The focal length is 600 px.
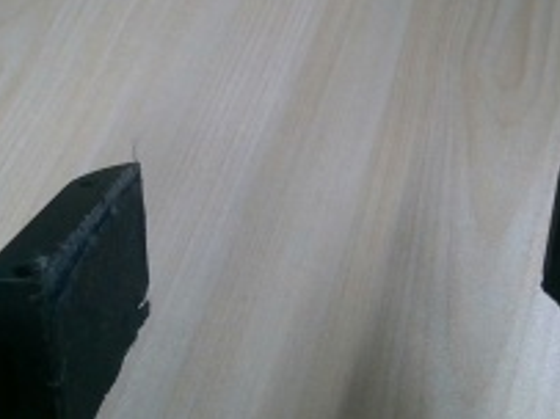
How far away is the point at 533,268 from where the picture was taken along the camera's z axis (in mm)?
158

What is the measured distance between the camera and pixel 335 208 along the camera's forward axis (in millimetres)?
169

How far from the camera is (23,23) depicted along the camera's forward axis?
0.678 feet

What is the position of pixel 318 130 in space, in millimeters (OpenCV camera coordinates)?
(12, -24, 180)

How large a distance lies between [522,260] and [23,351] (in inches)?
5.07

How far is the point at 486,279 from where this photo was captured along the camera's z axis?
0.517 ft

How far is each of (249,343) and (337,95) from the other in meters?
0.081

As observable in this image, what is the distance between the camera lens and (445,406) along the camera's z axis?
14.5 cm

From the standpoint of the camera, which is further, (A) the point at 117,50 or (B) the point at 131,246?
(A) the point at 117,50

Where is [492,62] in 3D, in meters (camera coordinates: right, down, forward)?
(0.069, -0.048, 0.188)

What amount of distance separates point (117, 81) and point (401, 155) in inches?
3.69

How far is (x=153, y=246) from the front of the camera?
0.167m

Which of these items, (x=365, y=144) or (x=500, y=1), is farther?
(x=500, y=1)

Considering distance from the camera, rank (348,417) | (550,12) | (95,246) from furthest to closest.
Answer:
(550,12), (348,417), (95,246)

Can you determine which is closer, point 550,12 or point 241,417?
point 241,417

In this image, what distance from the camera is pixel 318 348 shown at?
0.152m

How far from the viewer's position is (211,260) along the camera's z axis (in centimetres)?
16.4

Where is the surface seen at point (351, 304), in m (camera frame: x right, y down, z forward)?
(0.019, 0.024, 0.157)

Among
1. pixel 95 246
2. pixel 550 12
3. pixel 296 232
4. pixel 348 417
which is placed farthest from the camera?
pixel 550 12

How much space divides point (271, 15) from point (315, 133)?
5.1 cm

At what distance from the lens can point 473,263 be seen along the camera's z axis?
6.28 inches

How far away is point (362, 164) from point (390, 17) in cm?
5.9

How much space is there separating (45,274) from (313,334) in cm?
9.4
